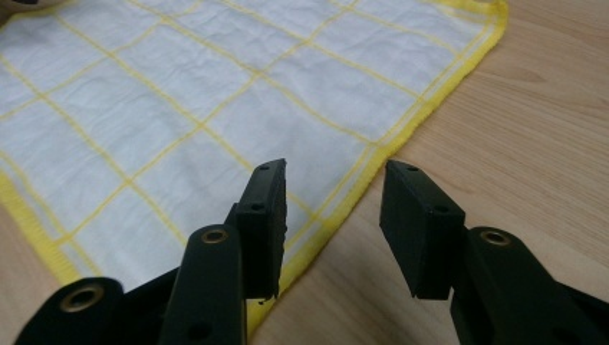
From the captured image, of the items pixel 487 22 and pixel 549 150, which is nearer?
pixel 549 150

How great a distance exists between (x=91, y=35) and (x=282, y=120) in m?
0.160

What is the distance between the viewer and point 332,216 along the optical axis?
13.9cm

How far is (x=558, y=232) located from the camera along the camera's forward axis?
0.433 ft

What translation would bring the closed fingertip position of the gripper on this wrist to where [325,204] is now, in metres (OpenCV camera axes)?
(0.001, 0.006, 0.030)

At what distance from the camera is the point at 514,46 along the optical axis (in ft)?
0.634

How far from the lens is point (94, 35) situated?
215 millimetres

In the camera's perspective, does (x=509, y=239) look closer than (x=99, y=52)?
Yes

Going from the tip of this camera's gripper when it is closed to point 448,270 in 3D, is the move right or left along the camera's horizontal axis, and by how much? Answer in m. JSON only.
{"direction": "right", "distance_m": 0.025}

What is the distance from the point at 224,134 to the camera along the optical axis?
0.542 ft

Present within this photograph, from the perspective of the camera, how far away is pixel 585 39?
0.194 metres

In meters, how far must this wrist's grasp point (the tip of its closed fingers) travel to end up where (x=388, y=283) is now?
0.045

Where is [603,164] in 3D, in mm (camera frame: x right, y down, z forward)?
(144, -4, 148)

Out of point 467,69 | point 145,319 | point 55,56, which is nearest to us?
point 145,319

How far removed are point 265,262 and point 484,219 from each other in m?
0.109

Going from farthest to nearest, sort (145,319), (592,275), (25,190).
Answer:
1. (25,190)
2. (592,275)
3. (145,319)

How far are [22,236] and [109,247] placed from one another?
0.043 m

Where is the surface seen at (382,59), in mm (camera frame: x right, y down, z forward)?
(49, -70, 192)

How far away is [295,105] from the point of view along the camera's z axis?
0.568ft

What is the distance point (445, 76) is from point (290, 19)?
11.0 cm

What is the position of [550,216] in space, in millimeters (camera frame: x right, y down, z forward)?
(109, 19, 136)

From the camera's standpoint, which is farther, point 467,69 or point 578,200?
point 467,69

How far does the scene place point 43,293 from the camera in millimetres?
127

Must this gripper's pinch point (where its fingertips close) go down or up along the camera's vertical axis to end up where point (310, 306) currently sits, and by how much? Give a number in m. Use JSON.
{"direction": "down", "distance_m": 0.043}

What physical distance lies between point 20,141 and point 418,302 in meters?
0.215

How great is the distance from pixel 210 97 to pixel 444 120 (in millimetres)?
130

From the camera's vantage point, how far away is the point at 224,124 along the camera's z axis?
0.168 meters
